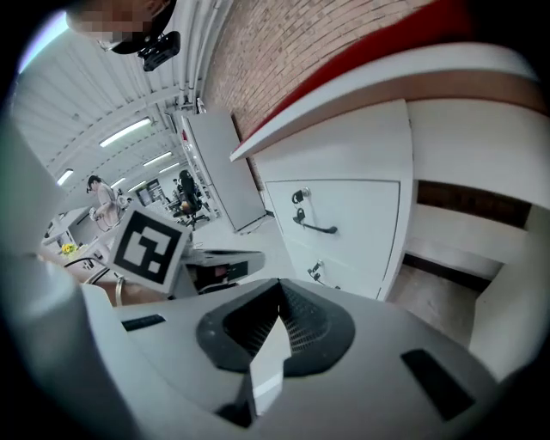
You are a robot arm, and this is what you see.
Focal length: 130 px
The distance between the lens and pixel [306, 122] is 136 mm.
The nearer to the camera, of pixel [358, 236] and pixel [378, 144], is pixel [378, 144].
A straight line from pixel [306, 122] to pixel [378, 144] would be 86 mm long.
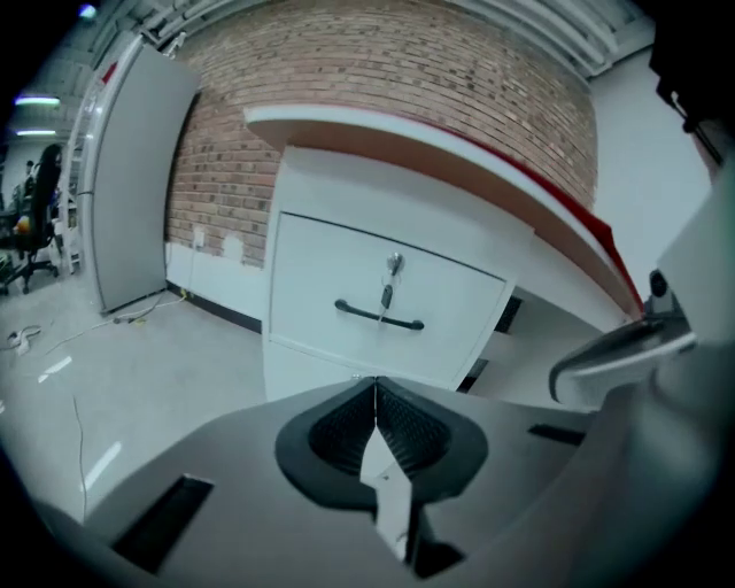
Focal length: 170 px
The distance between the lens and pixel [293, 253] is 198 mm.
The nearer to the camera, of pixel [520, 311] and pixel [481, 204], is pixel [481, 204].
A straight line from pixel [490, 198] to pixel [481, 204] would be 14 mm long.
